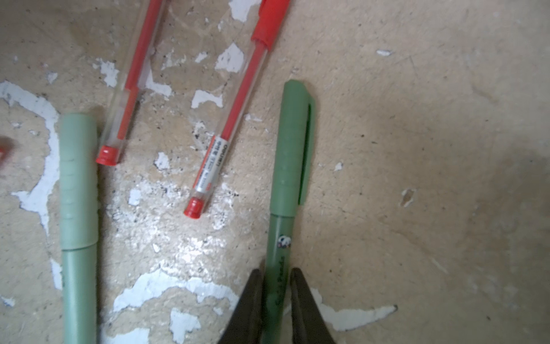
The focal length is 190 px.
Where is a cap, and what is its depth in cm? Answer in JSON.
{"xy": [272, 11], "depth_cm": 8.9}
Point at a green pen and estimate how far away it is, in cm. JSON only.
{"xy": [296, 121], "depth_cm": 8.9}
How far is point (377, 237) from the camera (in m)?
0.097
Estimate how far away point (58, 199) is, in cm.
9.7
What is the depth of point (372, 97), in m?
0.098
